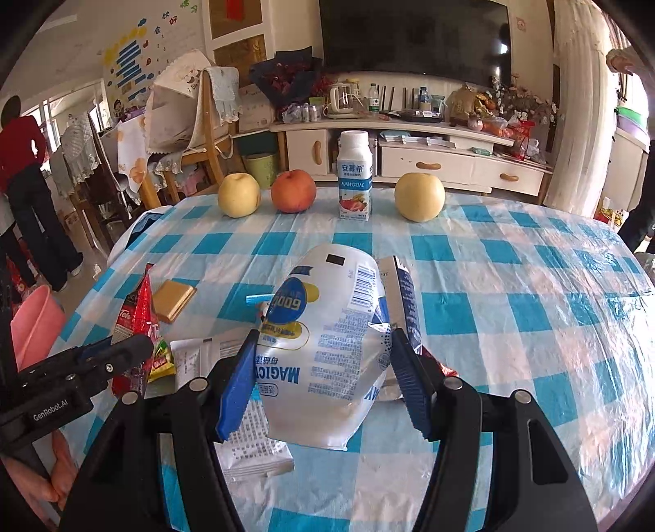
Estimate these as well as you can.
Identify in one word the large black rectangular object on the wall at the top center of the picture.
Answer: Television
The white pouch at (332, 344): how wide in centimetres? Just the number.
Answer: 6.0
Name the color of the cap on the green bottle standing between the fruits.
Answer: The bottle standing between the fruits is mostly white with a blue and red label, not green, and its cap is white.
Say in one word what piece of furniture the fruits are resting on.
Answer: Table
